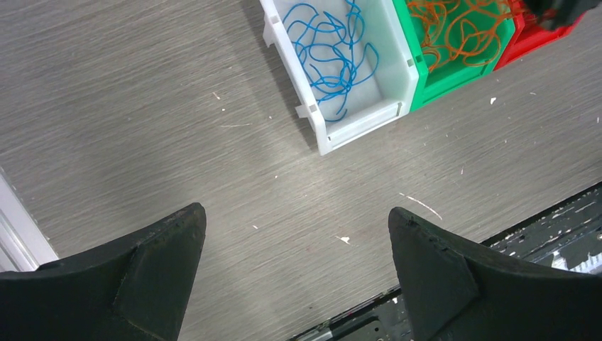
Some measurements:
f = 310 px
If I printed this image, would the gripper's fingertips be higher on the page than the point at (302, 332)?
Yes.
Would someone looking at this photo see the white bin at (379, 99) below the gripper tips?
No.
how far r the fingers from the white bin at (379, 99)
Estimated at 282 mm.
